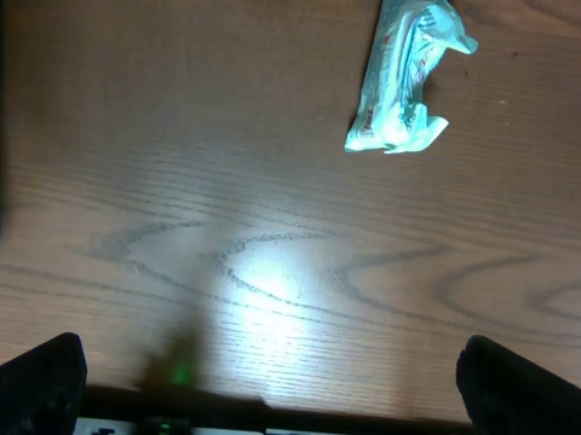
Tell me the distance from the camera to the point at (11, 357).
=> About 37.3 centimeters
How much distance separates the camera from the point at (5, 227)?
=> About 32.7 centimeters
Work out how far the point at (539, 198) is from the camera's viewpoint.
=> About 34.7 centimeters
Please give distance of the point at (539, 198) from the point at (11, 357).
=> About 51.6 centimeters
